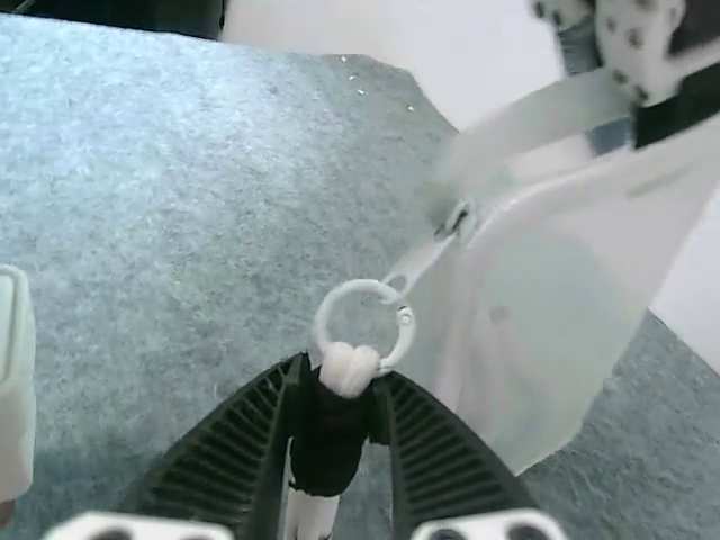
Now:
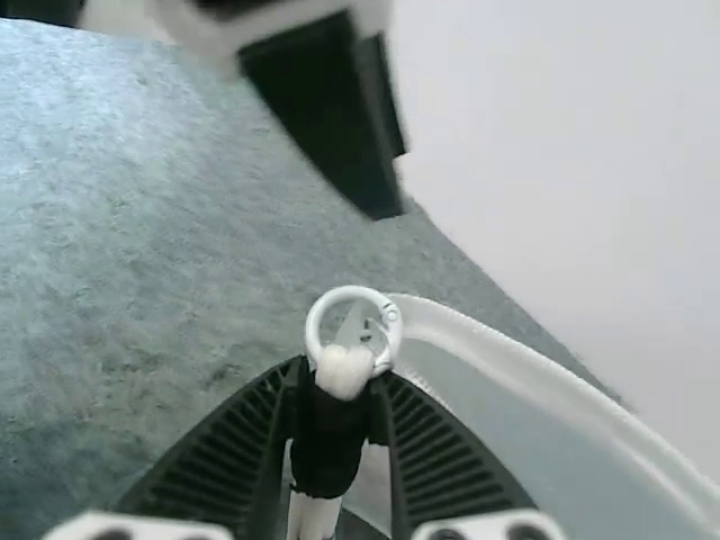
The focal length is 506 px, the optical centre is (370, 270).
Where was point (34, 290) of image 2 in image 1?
[156, 301]
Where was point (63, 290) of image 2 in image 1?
[184, 301]
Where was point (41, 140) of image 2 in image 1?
[174, 146]
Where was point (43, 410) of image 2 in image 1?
[154, 435]
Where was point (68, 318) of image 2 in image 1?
[186, 333]
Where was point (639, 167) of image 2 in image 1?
out of view
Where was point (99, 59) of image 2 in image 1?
[234, 69]
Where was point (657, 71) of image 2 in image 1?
out of view
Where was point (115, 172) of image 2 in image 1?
[242, 181]
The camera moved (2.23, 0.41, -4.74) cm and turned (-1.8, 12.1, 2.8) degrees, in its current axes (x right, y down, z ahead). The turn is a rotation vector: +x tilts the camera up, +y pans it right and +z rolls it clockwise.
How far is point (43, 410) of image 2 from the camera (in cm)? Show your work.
Same point in image 1: (154, 435)
Lens distortion: small
With the camera's turn undone = (154, 435) rotated by (1.8, -12.1, -2.8) degrees = (26, 451)
Parallax in y = 451 - 410 = 41 px
Pixels from centre = 451 - 270 = 181 px
Depth = (focal length * move down - pixels from centre * move ahead) / parallax = (506 * 0.41 - 181 * (-4.74)) / 41 = (207.46 - (-857.94)) / 41 = 1065.4 / 41 = 26.0 cm
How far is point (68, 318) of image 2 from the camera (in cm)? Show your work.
Same point in image 1: (186, 333)
Lens distortion: small
With the camera's turn undone = (186, 333) rotated by (1.8, -12.1, -2.8) degrees = (57, 335)
Parallax in y = 335 - 318 = 17 px
Pixels from centre = 335 - 270 = 65 px
Depth = (focal length * move down - pixels from centre * move ahead) / parallax = (506 * 0.41 - 65 * (-4.74)) / 17 = (207.46 - (-308.1)) / 17 = 515.56 / 17 = 30.3 cm
